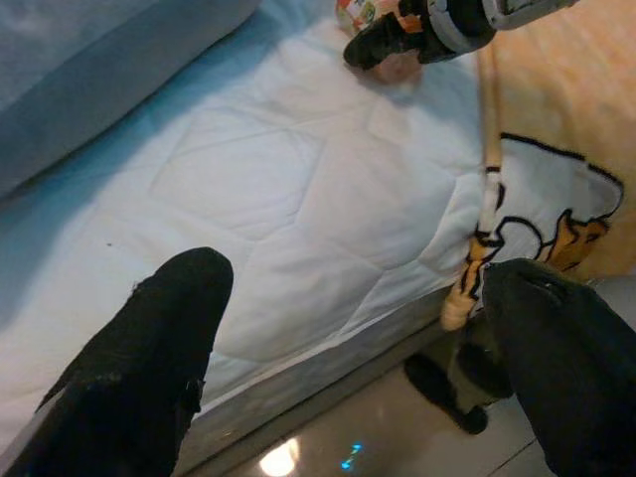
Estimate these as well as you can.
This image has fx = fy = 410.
From the lens, the point at (375, 340) is about 0.439m away.
The point at (382, 45) sits 0.337m from the camera.
The point at (107, 263) sits 0.289m from the camera.
The range from the camera to the point at (401, 390) is 0.861m.
